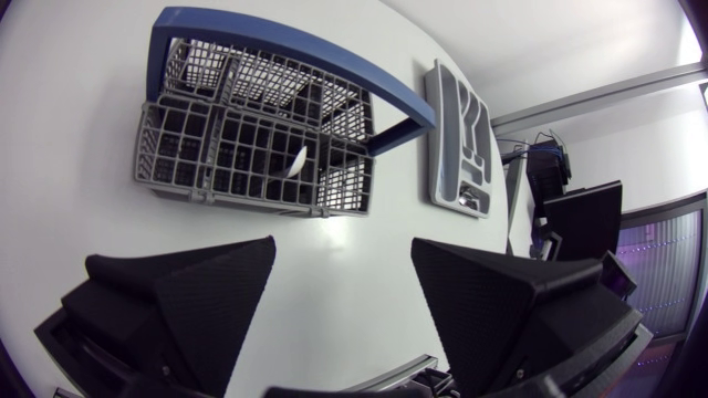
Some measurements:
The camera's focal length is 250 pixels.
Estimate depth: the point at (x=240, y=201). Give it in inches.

7 in

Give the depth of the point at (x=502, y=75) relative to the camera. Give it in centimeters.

83 cm

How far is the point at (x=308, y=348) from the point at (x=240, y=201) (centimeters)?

26 cm

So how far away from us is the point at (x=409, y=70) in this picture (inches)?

22 in

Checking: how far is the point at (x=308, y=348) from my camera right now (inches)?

12 in

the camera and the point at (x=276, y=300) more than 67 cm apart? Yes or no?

no

